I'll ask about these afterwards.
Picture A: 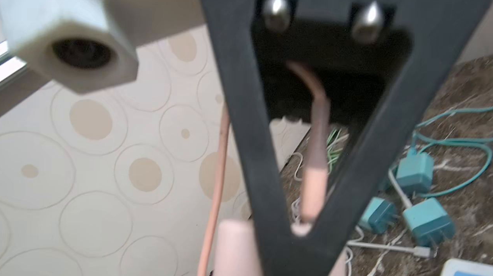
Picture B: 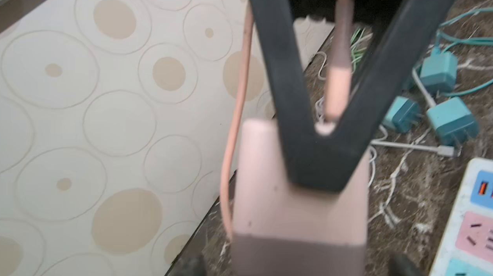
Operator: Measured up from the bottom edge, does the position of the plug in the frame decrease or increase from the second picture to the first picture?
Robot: Decrease
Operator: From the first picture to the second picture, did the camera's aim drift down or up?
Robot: Down
